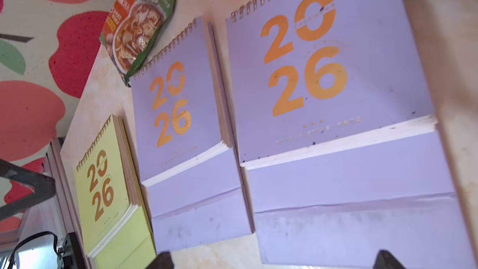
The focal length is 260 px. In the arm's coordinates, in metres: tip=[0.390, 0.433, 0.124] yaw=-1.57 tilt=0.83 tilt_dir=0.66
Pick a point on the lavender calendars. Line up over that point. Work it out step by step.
Lavender calendars: at (333, 62)
Spot straight below the gripper: (359, 218)
Gap right in the picture ≈ -0.012 m
Gap up in the picture ≈ 0.106 m
Picture right, in the arm's axes = (cos(yaw), sin(yaw)) = (cos(-1.57), sin(-1.57)) = (0.001, -1.000)
Picture up, in the arm's axes = (-sin(yaw), cos(yaw)) = (1.000, 0.001)
Move = gap right × picture right + gap up × picture up = -0.012 × (0.001, -1.000) + 0.106 × (1.000, 0.001) = (0.106, 0.012) m
Target = tip + move = (0.390, 0.433) + (0.106, 0.012) = (0.496, 0.445) m
Distance to move = √(0.106² + 0.012²) = 0.107 m
Lined up to begin with (within 0.02 m)? 0.107 ≥ 0.02, so no
